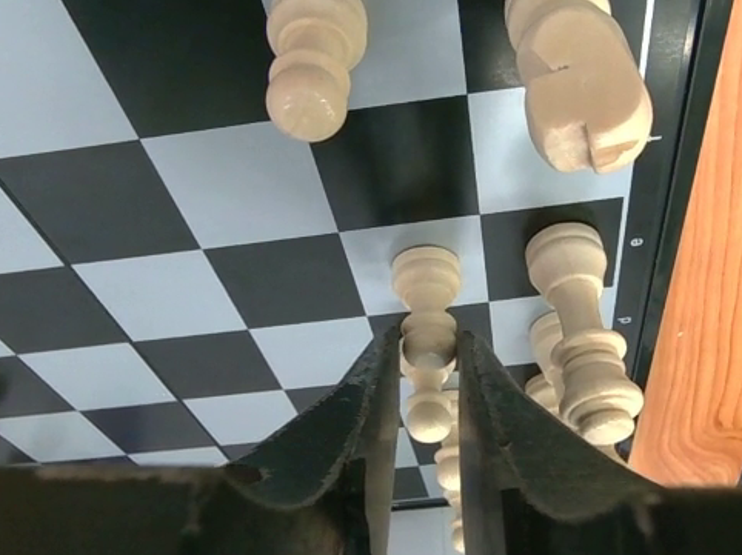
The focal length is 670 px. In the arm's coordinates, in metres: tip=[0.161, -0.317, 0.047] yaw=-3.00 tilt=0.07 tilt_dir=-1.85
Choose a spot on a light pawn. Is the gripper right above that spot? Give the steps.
Light pawn: at (424, 272)
Spot straight below the gripper: (429, 342)
Error right in the image: about -0.001 m
Error up in the image: about 0.010 m
Image right, in the arm's axes = (cos(yaw), sin(yaw)) = (cos(-3.00), sin(-3.00)) = (-0.990, -0.141)
Image up, in the arm's axes = (-sin(yaw), cos(yaw)) = (0.141, -0.990)
Move = error right * image right + error up * image up = -0.001 * (-0.990, -0.141) + 0.010 * (0.141, -0.990) = (0.002, -0.010) m
Target = tip + move = (0.161, -0.317) + (0.002, -0.010) = (0.163, -0.327) m
Distance to move = sqrt(0.002^2 + (-0.010)^2) = 0.010 m
Lined up (within 0.02 m)? 0.010 < 0.02, so yes
